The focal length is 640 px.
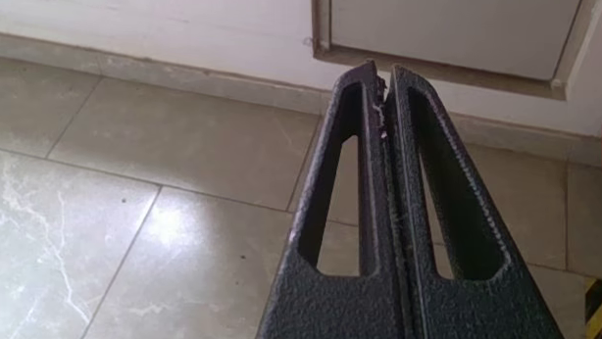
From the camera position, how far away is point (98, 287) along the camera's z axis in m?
1.32

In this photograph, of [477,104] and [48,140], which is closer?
[477,104]

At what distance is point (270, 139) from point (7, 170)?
0.61 meters

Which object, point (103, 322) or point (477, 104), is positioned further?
point (477, 104)

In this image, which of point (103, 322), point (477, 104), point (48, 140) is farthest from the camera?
point (48, 140)

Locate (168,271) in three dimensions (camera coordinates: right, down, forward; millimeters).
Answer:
(-268, 204, 1332)

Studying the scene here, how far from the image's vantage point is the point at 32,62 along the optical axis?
1.71 meters

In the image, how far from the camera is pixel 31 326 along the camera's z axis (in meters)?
1.27

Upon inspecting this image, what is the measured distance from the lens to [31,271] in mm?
1345

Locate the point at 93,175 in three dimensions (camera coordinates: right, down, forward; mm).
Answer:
(-472, 10, 1483)

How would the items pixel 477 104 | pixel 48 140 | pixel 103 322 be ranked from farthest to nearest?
pixel 48 140, pixel 477 104, pixel 103 322

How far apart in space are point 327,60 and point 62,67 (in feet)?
2.42

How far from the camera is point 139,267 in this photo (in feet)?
4.40

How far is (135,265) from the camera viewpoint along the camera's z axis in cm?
134.3

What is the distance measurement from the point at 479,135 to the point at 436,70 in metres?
0.20

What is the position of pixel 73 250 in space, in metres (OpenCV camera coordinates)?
(-0.473, 0.165, 1.368)

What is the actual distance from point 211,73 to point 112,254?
48.9 cm

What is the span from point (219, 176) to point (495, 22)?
69.2 cm

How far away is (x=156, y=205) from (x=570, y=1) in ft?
3.14

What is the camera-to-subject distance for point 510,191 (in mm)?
1422

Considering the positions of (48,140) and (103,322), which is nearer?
(103,322)

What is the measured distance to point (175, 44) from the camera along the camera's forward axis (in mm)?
1526

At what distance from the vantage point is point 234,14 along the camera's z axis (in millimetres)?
1401
